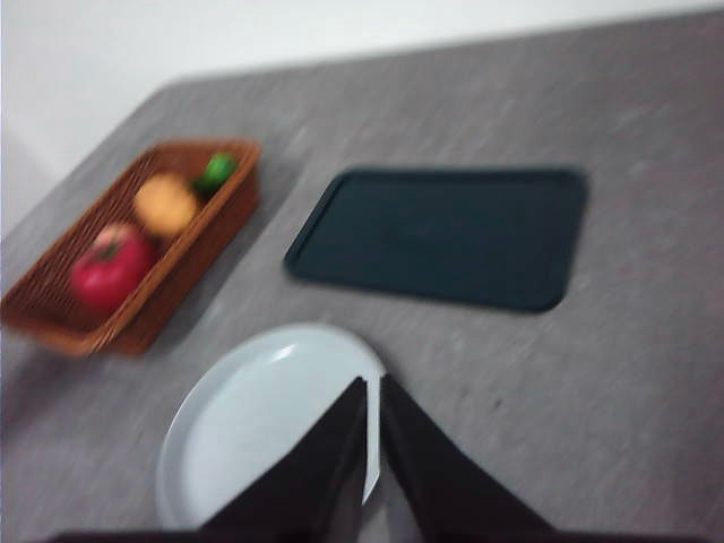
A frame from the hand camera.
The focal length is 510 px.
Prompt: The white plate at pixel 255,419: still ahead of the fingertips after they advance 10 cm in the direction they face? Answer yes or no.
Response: yes

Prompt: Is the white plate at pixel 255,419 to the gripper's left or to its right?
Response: left

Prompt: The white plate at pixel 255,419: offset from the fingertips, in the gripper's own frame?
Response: 9.2 cm left, 18.3 cm down, 22.8 cm forward

